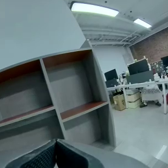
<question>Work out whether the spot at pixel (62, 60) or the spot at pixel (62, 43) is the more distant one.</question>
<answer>The spot at pixel (62, 43)</answer>
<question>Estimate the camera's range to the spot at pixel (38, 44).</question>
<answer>44.1 centimetres</answer>
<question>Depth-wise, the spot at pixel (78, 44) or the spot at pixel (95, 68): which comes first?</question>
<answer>The spot at pixel (95, 68)</answer>
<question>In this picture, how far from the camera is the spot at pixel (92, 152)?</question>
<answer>6.6 centimetres</answer>
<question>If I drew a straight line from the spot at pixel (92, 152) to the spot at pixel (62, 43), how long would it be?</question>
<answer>57.0 centimetres</answer>
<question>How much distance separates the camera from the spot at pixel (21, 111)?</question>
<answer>33.2 centimetres</answer>
